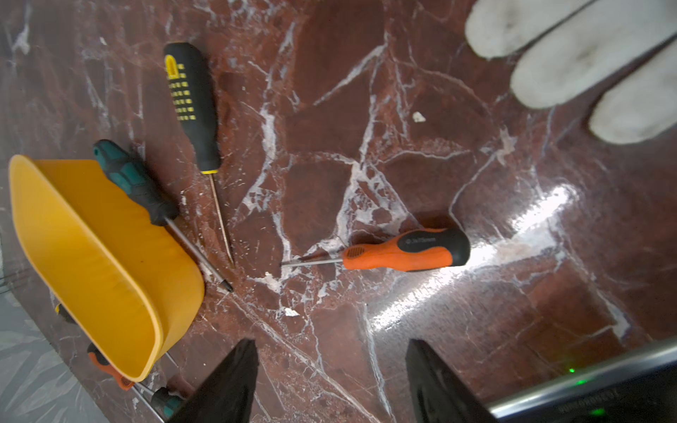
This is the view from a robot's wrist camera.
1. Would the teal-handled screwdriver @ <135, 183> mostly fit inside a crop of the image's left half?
Yes
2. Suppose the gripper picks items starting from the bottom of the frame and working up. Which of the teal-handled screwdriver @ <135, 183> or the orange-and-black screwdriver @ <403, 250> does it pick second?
The teal-handled screwdriver
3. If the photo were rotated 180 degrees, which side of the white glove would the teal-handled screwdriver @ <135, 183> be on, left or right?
Right
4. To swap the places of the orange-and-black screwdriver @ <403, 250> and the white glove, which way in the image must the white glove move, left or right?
Left
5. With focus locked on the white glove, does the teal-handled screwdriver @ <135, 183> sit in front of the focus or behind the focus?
Behind the focus
